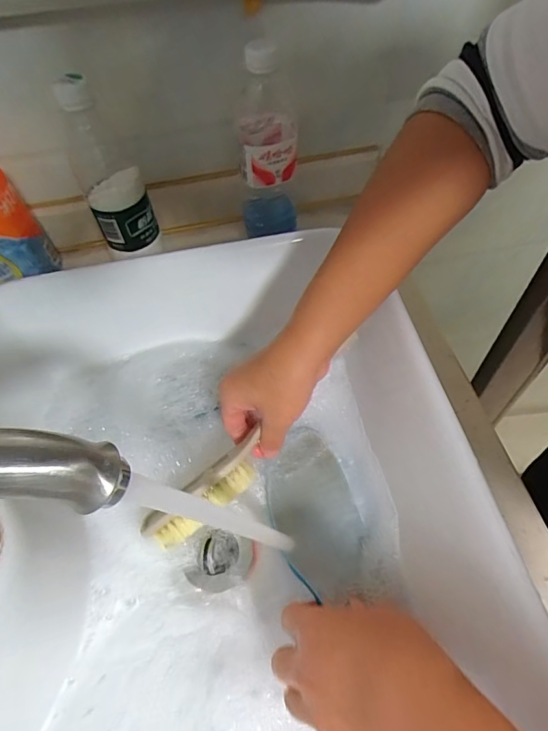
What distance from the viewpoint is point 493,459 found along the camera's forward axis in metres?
0.405

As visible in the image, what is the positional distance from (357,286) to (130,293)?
0.704 ft

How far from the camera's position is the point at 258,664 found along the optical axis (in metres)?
0.298

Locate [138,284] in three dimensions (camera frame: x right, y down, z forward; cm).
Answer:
(-12.4, -7.5, 39.8)

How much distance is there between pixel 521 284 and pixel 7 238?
34.34 inches

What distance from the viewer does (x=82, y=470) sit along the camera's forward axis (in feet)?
0.579

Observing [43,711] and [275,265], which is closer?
[43,711]

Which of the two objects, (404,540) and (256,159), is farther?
(256,159)

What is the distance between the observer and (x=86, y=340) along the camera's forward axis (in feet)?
1.341

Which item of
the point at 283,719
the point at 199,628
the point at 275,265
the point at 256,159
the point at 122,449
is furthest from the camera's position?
the point at 256,159

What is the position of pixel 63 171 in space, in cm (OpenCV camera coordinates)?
(-25.8, -23.7, 53.1)

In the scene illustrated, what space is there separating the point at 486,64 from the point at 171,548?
1.301 ft

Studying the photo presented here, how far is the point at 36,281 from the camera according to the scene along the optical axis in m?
0.376

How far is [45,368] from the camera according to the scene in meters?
0.402

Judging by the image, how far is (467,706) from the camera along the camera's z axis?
18.1cm

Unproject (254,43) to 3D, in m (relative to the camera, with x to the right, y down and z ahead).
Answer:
(-0.017, -0.294, 0.395)

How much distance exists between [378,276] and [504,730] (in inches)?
9.83

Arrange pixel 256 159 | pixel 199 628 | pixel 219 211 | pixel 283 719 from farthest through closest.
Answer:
pixel 219 211 > pixel 256 159 > pixel 199 628 > pixel 283 719

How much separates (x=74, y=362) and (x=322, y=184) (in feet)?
1.294

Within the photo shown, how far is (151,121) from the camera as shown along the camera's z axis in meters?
0.500

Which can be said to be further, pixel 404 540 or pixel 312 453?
pixel 312 453

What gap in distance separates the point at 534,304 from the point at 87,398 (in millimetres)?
508

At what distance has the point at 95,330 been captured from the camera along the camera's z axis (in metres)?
0.408
